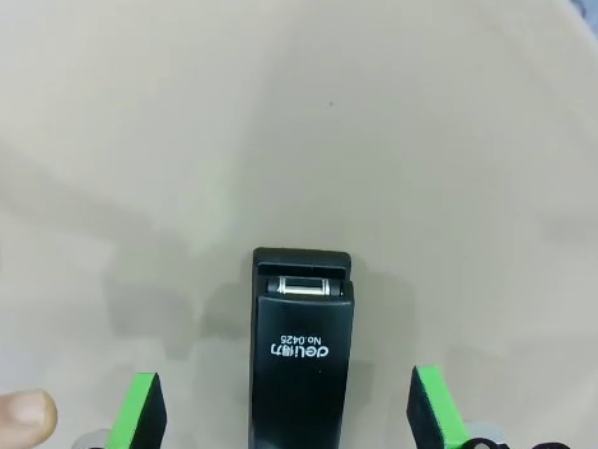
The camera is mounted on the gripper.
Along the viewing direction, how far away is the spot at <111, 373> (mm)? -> Roughly 172 mm
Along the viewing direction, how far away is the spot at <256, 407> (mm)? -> Roughly 131 mm
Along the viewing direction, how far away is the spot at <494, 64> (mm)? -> Roughly 135 mm
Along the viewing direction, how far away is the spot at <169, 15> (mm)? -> Roughly 128 mm
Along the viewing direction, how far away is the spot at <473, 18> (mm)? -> Roughly 130 mm
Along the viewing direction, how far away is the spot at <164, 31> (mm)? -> Roughly 130 mm
